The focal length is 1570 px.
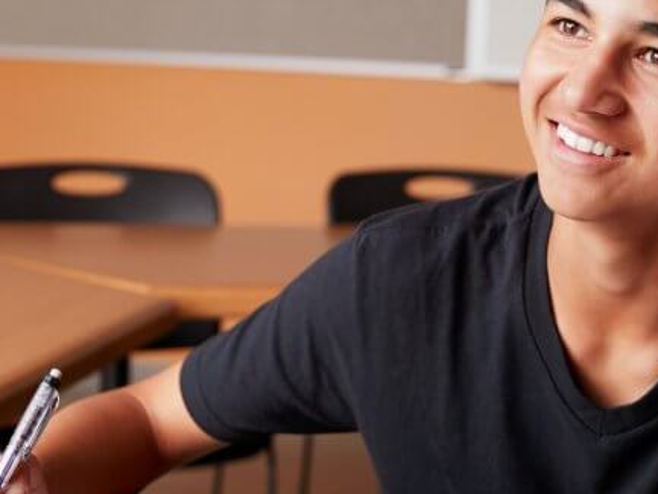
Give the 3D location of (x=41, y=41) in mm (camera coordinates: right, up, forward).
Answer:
(-828, 591, 4493)

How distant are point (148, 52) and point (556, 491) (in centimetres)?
320

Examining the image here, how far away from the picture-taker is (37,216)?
9.90 feet

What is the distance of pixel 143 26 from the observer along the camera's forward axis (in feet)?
14.4

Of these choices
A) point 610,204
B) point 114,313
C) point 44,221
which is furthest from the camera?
point 44,221

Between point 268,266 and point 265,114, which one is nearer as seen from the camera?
point 268,266

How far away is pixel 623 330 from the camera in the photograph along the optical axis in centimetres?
138

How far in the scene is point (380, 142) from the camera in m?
4.33

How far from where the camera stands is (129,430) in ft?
4.60

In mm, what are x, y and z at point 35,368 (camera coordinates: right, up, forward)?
(-344, -143, 1837)

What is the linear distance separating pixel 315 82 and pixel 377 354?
296 cm

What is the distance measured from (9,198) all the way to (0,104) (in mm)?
1648

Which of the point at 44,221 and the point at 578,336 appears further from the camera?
the point at 44,221

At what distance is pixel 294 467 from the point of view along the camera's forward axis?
3858 millimetres

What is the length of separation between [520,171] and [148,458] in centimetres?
281

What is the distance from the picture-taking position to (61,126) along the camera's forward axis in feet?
15.0

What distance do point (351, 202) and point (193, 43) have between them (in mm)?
1465

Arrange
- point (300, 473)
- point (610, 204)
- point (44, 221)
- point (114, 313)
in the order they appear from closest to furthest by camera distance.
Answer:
point (610, 204)
point (114, 313)
point (44, 221)
point (300, 473)

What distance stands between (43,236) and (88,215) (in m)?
0.32

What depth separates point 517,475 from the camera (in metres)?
1.38

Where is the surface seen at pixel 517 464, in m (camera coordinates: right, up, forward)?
(0.17, -0.19, 1.38)

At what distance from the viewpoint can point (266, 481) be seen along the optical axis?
12.3 feet

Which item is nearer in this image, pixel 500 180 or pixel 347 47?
pixel 500 180
